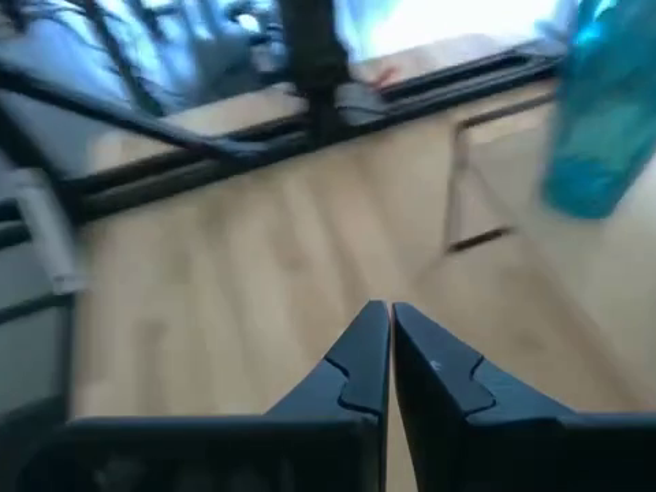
What's the distance between the tumbler at column 633, row 111 and the spot at column 636, row 201? Measure in centimetres.
12 centimeters.
Determine whether the spot at column 649, row 176 is positioned farther from the camera than the spot at column 103, row 156.
No.
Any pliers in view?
No.
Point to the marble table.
Not in the image.
